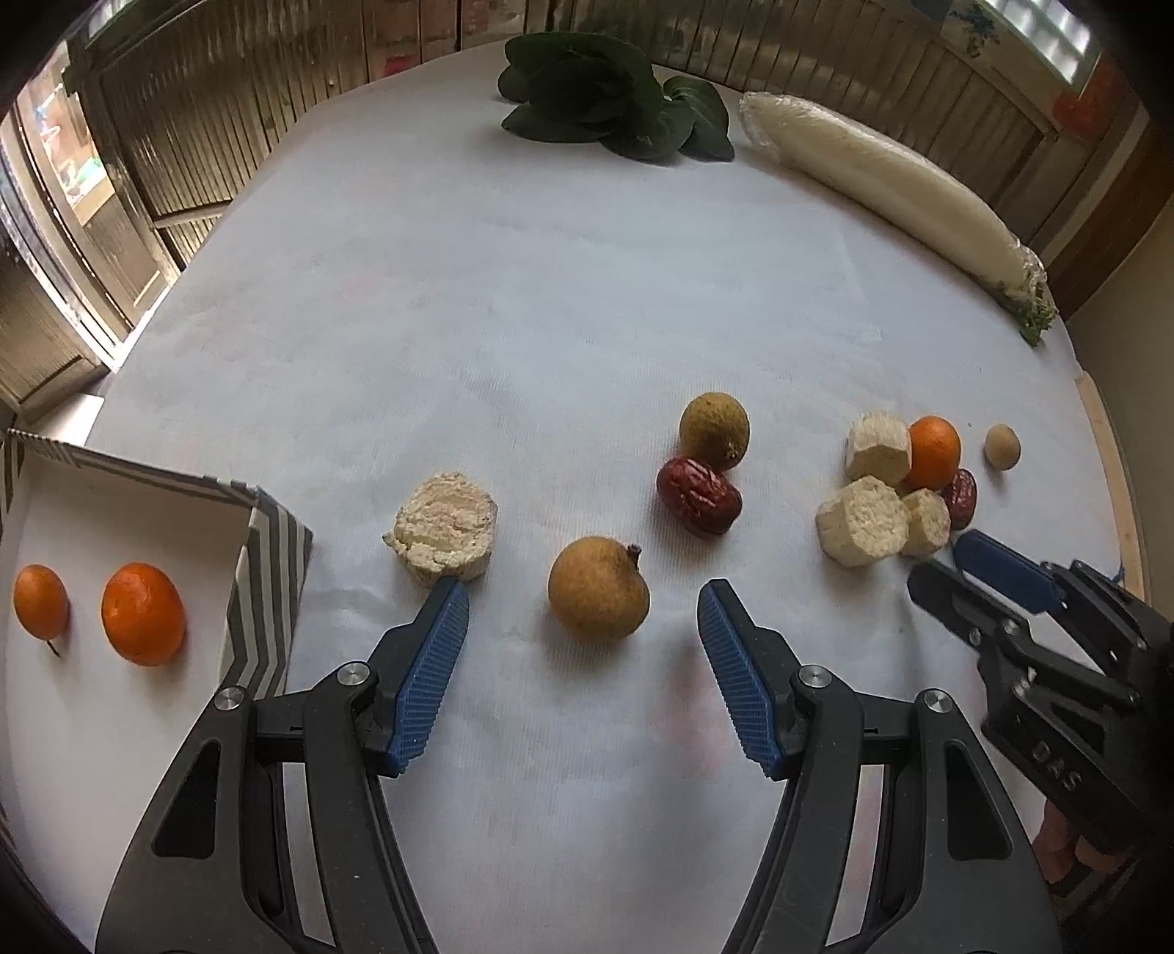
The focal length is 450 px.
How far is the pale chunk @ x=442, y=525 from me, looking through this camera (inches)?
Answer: 4.6 inches.
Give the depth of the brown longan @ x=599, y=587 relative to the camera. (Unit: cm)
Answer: 10.5 centimetres.
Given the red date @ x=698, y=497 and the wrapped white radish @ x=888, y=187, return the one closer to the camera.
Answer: The red date.
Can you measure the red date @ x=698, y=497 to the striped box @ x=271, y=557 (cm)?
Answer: 12.0 centimetres.
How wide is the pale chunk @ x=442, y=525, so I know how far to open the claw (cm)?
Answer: 2.8 centimetres.
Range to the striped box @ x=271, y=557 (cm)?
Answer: 9.8 centimetres.
